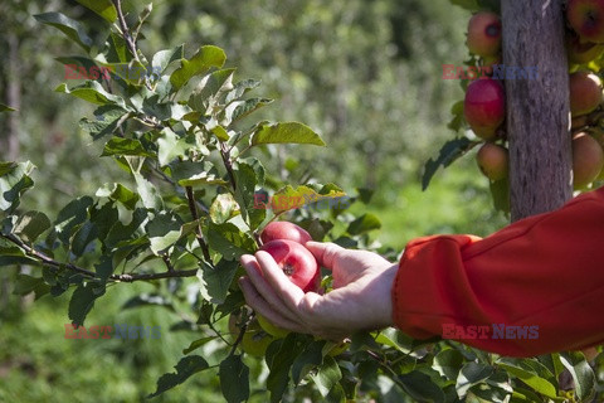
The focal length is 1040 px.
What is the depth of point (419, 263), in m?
1.025
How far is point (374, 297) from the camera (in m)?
1.037
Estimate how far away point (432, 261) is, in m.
1.023
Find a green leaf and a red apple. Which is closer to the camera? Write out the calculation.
Green leaf: pixel (286, 135), depth ≈ 112.4 cm
Red apple: pixel (485, 107), depth ≈ 129.1 cm
Depths: 112.4 < 129.1
Answer: green leaf
